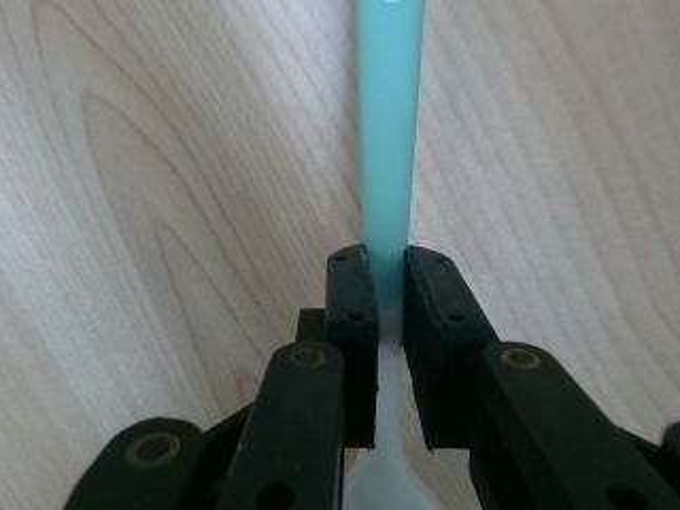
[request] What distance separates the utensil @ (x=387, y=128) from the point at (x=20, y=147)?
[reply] 10.8 cm.
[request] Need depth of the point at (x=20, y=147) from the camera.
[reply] 12.9 cm.
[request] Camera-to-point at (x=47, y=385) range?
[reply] 13.6 cm.
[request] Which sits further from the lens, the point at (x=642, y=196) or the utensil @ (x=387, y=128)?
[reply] The point at (x=642, y=196).
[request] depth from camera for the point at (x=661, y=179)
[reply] 13.2 cm.
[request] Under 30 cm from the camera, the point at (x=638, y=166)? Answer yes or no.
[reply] Yes.
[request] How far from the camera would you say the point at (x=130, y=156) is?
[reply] 13.0 cm.
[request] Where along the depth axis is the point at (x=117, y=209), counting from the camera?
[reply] 13.1 cm.
